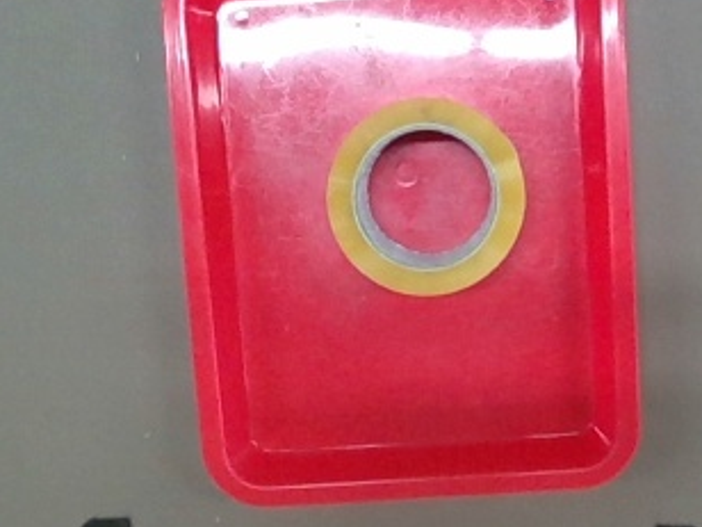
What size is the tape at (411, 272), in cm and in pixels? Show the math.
Actual size ~ 11.3 cm
Edges: (327, 197), (525, 197)
Size in the image = 525 - 327 = 198 px
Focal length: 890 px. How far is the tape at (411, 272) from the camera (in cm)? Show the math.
Depth = focal length * actual size / size in the image = 890 * 11.3 / 198 = 50.8 cm
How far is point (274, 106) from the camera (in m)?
0.54
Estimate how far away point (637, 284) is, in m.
0.55
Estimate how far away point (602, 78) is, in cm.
51.3
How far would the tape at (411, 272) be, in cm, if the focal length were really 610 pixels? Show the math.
Depth = focal length * actual size / size in the image = 610 * 11.3 / 198 = 34.8 cm
